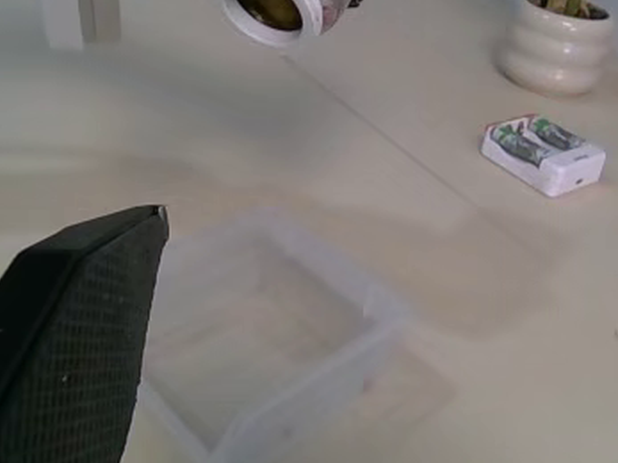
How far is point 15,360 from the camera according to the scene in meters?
0.065

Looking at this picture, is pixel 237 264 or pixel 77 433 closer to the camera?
pixel 77 433

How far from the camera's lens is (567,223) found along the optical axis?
47.1 cm

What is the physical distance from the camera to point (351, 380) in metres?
0.306

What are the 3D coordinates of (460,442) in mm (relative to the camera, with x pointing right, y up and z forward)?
(67, -93, 313)

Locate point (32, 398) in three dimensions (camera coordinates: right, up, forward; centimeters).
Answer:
(-2.4, -1.5, 6.5)

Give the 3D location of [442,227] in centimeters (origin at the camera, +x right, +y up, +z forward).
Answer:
(8.5, 0.3, 44.4)

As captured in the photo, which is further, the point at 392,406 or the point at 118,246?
the point at 392,406

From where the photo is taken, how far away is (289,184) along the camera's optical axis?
46.2 cm

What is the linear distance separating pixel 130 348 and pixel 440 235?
36.2 cm

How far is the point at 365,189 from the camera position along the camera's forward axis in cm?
46.8

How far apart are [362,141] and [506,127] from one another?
109 mm

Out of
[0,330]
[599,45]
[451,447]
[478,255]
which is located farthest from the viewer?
[599,45]

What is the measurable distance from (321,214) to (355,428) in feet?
0.518

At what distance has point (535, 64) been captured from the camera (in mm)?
634

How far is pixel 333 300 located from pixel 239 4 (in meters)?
0.158

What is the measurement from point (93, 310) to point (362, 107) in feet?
1.656

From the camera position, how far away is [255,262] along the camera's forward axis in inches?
15.12

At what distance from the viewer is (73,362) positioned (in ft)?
0.239

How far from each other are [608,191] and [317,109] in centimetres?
23.0

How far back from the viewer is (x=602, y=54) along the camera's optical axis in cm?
62.1

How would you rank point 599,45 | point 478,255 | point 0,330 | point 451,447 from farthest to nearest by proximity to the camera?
point 599,45 > point 478,255 > point 451,447 > point 0,330

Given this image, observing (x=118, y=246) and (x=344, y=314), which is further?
(x=344, y=314)
